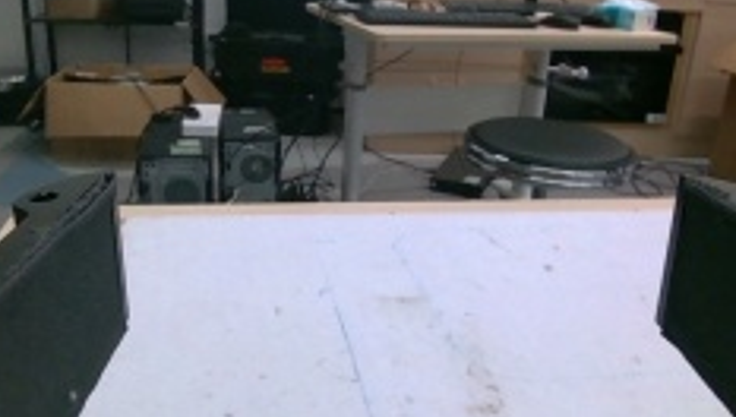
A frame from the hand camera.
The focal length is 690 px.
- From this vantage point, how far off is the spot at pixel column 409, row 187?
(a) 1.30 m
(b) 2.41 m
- (b) 2.41 m
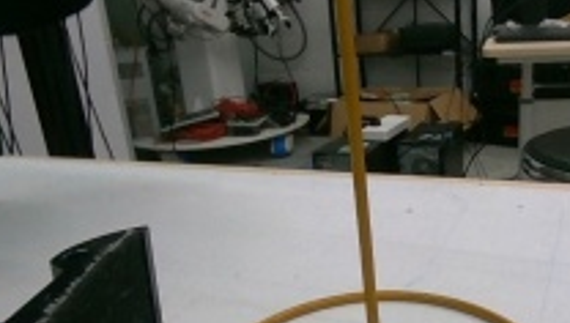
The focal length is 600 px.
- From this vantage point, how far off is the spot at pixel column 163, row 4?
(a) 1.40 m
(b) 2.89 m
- (b) 2.89 m
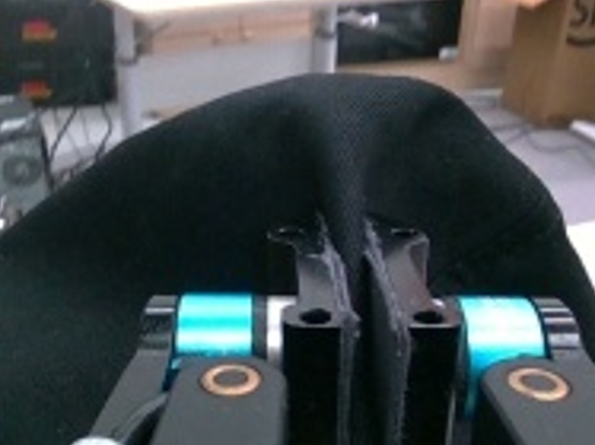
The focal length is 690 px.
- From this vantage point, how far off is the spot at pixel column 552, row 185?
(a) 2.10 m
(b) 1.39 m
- (a) 2.10 m
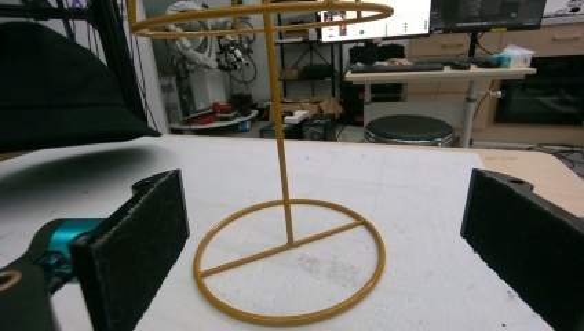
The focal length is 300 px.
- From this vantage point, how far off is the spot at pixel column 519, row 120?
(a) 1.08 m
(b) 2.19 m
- (b) 2.19 m
